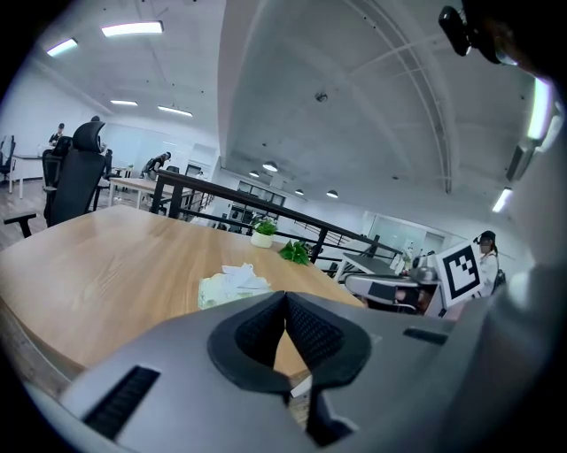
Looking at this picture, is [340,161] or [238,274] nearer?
[238,274]

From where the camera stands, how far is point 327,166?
15.704 ft

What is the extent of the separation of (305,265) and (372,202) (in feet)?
20.698

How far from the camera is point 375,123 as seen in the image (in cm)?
212.2

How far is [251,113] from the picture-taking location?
2.865 m

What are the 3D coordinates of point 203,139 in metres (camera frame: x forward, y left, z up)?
(3.950, 2.902, 3.190)

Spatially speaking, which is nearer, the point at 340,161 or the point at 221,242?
the point at 221,242

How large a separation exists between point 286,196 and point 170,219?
6.806 meters

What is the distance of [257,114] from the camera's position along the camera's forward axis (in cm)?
288.1

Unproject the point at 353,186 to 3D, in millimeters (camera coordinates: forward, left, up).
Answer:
(5319, -3035, 1765)

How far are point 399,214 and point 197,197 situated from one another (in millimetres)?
7091

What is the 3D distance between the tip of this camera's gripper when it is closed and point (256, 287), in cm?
21.3

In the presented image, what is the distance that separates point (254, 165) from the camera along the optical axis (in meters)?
6.032

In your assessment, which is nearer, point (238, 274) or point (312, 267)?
point (238, 274)

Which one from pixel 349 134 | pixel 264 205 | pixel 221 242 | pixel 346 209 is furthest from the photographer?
pixel 346 209

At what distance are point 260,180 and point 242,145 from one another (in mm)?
2427

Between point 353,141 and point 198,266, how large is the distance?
163.63 inches

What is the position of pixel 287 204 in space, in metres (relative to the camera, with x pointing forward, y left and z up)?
(7.216, -0.235, 1.194)

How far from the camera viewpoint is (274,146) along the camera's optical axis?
14.304 ft

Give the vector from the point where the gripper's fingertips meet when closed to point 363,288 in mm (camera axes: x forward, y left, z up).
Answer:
(53, -106, -35)

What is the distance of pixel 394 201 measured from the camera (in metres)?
4.543

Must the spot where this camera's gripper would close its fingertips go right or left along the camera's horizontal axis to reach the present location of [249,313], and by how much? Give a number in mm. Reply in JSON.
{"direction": "left", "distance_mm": 28}

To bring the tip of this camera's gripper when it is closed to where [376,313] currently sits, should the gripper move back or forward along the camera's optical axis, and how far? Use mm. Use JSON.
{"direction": "back", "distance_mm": 54}

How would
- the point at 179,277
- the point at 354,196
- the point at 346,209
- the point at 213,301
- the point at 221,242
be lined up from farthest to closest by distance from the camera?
the point at 346,209 → the point at 354,196 → the point at 221,242 → the point at 179,277 → the point at 213,301

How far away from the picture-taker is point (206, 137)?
3.920 meters

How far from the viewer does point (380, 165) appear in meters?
3.458

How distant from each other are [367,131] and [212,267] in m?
3.841
